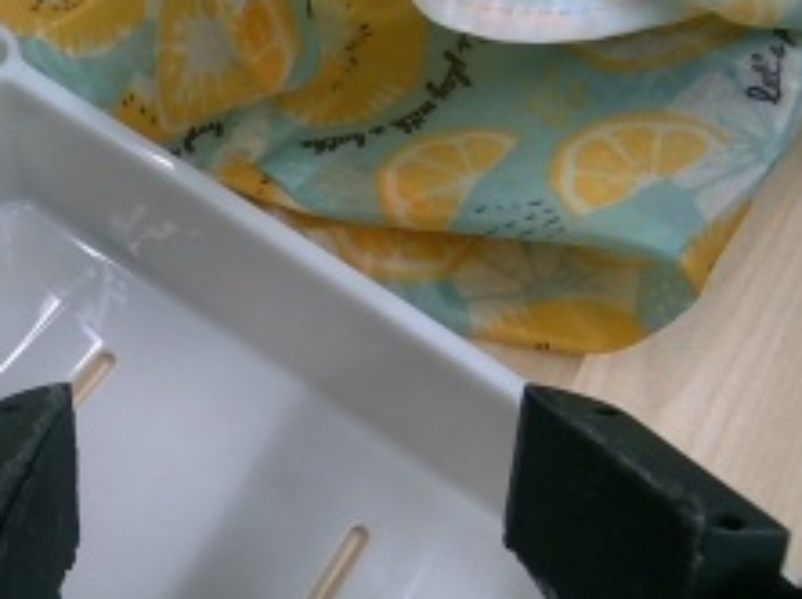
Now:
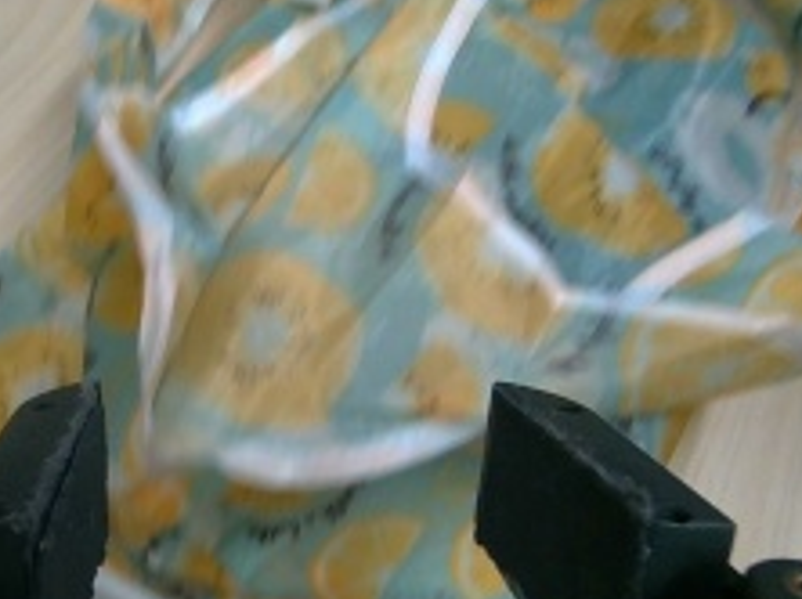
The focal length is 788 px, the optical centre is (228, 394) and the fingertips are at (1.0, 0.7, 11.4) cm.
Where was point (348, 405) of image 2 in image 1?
out of view
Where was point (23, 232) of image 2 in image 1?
out of view
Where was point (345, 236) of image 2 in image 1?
out of view
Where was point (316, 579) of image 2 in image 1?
[384, 184]
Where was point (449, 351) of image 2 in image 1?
out of view
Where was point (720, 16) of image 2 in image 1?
out of view
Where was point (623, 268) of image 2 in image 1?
out of view
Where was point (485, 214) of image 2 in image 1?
out of view
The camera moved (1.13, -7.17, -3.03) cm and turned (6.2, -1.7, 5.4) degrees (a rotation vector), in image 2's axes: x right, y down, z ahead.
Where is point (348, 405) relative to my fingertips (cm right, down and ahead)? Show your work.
In image 1: out of view, so can't triangulate
Estimated depth ~ 17.9 cm
Right of the camera = (x - centre x) * depth / focal length = (348 - 228) * 17.9 / 788 = 2.7 cm
Down from the camera = (y - centre y) * depth / focal length = (405 - 394) * 17.9 / 788 = 0.2 cm
From the fingertips = (right, down, depth) - fingertips = (2.7, 0.2, 17.9) - (1.0, 0.7, 11.4) = (1.7, -0.5, 6.5) cm
Between the fingers? no
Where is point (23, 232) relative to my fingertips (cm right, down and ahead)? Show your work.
In image 1: out of view, so can't triangulate
Estimated depth ~ 25.7 cm
Right of the camera = (x - centre x) * depth / focal length = (23 - 228) * 25.7 / 788 = -6.7 cm
Down from the camera = (y - centre y) * depth / focal length = (232 - 394) * 25.7 / 788 = -5.3 cm
From the fingertips = (right, down, depth) - fingertips = (-6.7, -5.3, 25.7) - (1.0, 0.7, 11.4) = (-7.7, -6.0, 14.3) cm
Between the fingers? no
